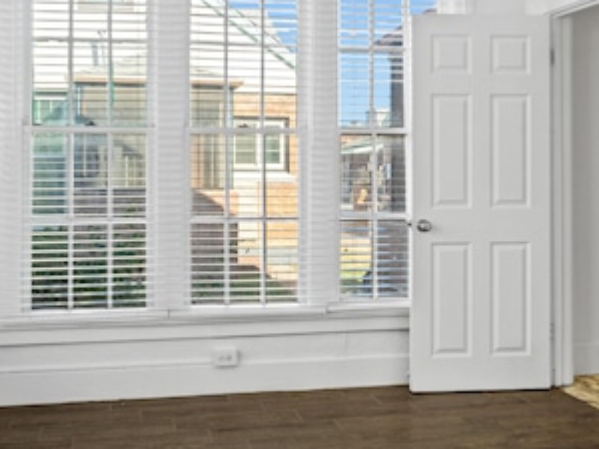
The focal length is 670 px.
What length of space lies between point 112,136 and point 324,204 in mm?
1243

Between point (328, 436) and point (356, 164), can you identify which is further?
point (356, 164)

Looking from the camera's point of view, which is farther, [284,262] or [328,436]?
[284,262]

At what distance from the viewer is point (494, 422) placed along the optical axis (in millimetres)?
3550

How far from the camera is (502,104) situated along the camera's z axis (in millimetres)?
3916

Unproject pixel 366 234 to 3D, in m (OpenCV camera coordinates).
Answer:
(0.37, 0.05, 4.00)

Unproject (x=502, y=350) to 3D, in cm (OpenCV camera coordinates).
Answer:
(111, 69, 402)

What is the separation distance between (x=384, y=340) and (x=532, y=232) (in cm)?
103

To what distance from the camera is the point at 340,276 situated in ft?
13.0

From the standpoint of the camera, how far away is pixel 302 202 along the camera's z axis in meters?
3.86

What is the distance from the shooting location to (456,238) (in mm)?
3927

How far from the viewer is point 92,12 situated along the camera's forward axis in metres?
3.41

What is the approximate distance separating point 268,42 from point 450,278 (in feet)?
5.44

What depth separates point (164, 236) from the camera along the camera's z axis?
3.61 m

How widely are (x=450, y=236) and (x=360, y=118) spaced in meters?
0.83

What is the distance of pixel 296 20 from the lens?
376cm

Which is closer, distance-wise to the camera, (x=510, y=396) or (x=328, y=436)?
(x=328, y=436)

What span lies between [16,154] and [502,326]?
2.83 meters

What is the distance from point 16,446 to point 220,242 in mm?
1443

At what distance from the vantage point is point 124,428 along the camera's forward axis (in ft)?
10.6

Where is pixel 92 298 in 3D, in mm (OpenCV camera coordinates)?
(-1115, 398, 3543)
